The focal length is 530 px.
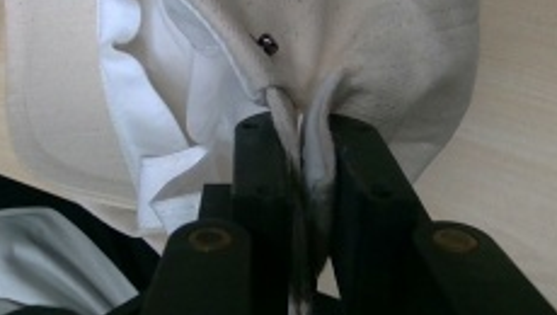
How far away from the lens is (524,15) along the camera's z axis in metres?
0.242

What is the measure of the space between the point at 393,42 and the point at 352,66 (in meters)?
0.011

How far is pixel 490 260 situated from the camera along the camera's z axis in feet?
0.228

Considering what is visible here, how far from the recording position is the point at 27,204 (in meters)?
0.402

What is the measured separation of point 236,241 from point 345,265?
22 mm

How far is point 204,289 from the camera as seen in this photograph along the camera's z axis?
6.3cm

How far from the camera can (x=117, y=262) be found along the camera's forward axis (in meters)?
0.402

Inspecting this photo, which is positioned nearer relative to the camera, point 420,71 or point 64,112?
point 420,71

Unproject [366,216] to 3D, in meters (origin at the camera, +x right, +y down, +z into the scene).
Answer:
(0.013, 0.008, 0.078)

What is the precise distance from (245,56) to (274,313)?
0.046m

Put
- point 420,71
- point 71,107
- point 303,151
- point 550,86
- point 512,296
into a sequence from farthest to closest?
point 71,107 → point 550,86 → point 420,71 → point 303,151 → point 512,296

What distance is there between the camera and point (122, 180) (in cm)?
29.6

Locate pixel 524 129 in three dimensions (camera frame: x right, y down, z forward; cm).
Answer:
(11.7, -1.4, 25.6)

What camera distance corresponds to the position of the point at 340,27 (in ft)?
0.352

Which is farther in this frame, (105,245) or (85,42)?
(105,245)

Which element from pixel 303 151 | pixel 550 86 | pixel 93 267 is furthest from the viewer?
pixel 93 267

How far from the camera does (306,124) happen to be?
96mm

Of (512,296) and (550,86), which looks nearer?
(512,296)

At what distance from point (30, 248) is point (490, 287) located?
0.378 metres

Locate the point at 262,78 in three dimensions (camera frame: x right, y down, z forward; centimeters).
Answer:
(-0.3, -1.5, 9.7)

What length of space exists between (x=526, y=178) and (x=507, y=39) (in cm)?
6.8

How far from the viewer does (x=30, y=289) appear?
36.3 centimetres

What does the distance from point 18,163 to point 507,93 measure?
0.277 metres
